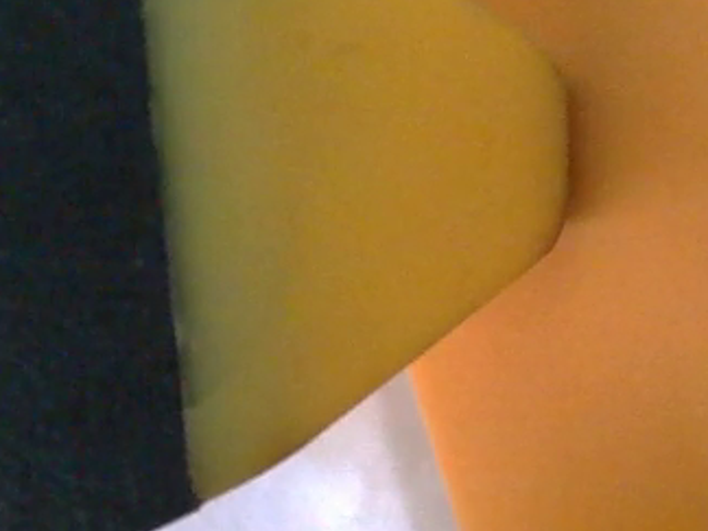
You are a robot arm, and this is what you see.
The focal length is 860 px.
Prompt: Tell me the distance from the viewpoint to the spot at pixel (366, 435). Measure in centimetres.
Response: 9.8 cm.

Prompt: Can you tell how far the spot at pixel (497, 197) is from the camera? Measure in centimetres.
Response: 6.4 cm.

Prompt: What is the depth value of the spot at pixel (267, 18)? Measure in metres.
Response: 0.047 m.

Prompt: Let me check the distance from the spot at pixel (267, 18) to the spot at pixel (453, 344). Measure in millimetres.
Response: 47 mm.

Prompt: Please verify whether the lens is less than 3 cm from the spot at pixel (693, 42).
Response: No.

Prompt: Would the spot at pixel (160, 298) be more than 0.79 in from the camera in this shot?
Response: Yes.

